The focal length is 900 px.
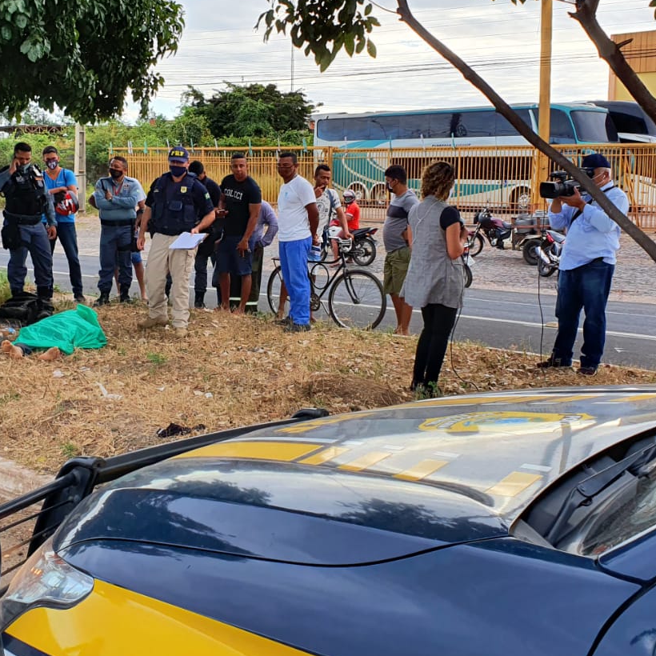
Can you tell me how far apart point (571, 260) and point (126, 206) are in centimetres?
543

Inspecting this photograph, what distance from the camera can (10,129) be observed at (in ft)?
161

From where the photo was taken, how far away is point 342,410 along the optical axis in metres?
6.39

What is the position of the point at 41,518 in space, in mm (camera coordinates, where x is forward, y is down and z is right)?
(2467, 524, -788)

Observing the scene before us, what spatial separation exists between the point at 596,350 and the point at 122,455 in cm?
567

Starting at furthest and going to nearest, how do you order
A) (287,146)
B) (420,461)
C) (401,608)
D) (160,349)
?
1. (287,146)
2. (160,349)
3. (420,461)
4. (401,608)

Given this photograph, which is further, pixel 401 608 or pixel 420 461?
pixel 420 461

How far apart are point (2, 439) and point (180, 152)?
13.3 ft

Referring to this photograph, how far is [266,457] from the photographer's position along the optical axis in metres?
2.16

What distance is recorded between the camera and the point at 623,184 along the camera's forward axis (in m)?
22.2

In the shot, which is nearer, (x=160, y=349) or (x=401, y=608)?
(x=401, y=608)

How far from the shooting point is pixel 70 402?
624cm

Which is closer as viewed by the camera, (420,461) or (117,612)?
(117,612)

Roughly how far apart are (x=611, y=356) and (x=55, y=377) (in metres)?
5.29

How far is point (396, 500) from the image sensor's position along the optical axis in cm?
175

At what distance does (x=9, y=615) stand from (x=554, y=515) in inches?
44.6

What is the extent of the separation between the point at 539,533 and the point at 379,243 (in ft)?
63.2

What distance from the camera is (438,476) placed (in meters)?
1.92

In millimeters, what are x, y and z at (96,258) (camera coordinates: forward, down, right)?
(18470, -1433, -4798)

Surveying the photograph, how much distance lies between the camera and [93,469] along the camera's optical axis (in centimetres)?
249

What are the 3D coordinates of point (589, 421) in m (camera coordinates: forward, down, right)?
(2.33, 0.23, 0.66)

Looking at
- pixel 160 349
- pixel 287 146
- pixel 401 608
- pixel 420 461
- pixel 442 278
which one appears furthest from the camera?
pixel 287 146

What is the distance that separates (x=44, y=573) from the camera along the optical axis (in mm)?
1907
